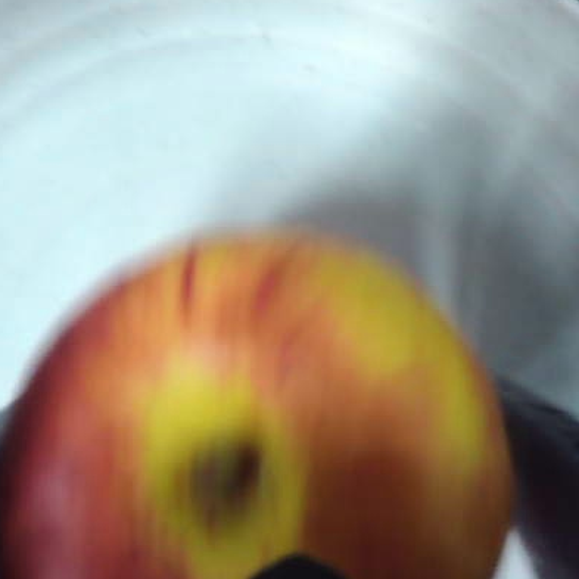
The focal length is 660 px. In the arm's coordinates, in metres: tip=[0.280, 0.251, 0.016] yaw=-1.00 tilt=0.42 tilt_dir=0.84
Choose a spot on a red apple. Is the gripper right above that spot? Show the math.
Red apple: at (252, 439)
Going straight down, the gripper lands at: (285, 388)
Error right in the image ≈ 0.002 m
Error up in the image ≈ 0.003 m
Image right, in the arm's axes = (cos(yaw), sin(yaw)) = (cos(-1.00), sin(-1.00)) = (0.540, -0.841)
Image up, in the arm's axes = (-sin(yaw), cos(yaw)) = (0.841, 0.540)
Move = error right × image right + error up × image up = 0.002 × (0.540, -0.841) + 0.003 × (0.841, 0.540) = (0.004, 0.000) m
Goal = tip + move = (0.280, 0.251) + (0.004, 0.000) = (0.284, 0.251) m
Distance to move = √(0.004² + 0.000²) = 0.004 m
Lined up (within 0.02 m)? 0.004 < 0.02, so yes
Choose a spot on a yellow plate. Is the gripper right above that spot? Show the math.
Yellow plate: at (97, 130)
Going straight down, the gripper lands at: (285, 388)
Error right in the image ≈ -0.039 m
Error up in the image ≈ 0.051 m
Image right, in the arm's axes = (cos(yaw), sin(yaw)) = (cos(-1.00), sin(-1.00)) = (0.540, -0.841)
Image up, in the arm's axes = (-sin(yaw), cos(yaw)) = (0.841, 0.540)
Move = error right × image right + error up × image up = -0.039 × (0.540, -0.841) + 0.051 × (0.841, 0.540) = (0.022, 0.060) m
Goal = tip + move = (0.280, 0.251) + (0.022, 0.060) = (0.302, 0.311) m
Distance to move = √(0.022² + 0.060²) = 0.064 m
Lined up (within 0.02 m)? 0.064 ≥ 0.02, so no
